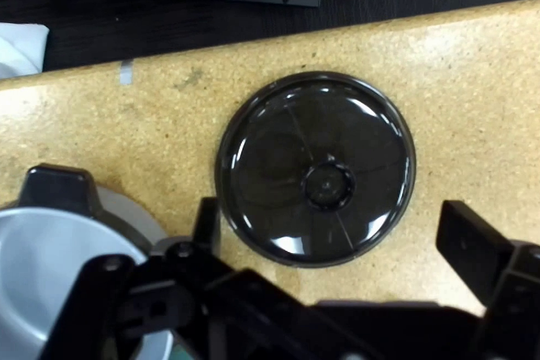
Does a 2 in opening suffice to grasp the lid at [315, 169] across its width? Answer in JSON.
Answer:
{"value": false}
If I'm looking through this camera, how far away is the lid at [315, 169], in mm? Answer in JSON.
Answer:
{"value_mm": 244}
